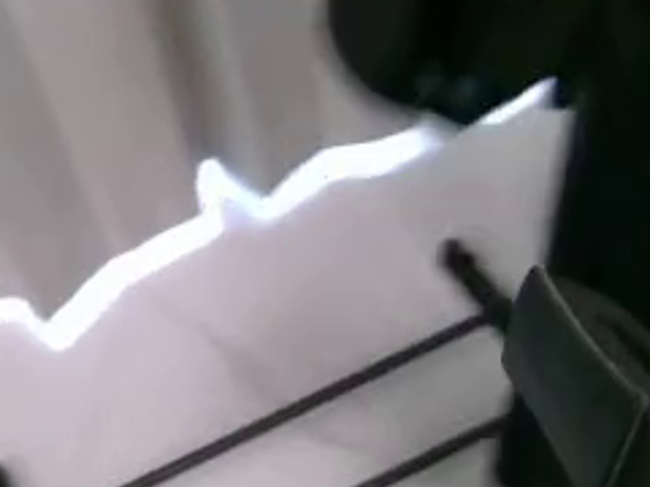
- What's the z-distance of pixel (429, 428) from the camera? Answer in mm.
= 1149
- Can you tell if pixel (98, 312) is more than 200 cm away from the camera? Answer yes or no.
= No
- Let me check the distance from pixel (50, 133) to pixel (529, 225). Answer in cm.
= 68.4
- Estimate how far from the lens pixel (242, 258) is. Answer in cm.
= 132.4
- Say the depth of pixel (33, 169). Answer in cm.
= 112.7
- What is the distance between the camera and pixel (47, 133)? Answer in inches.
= 43.7
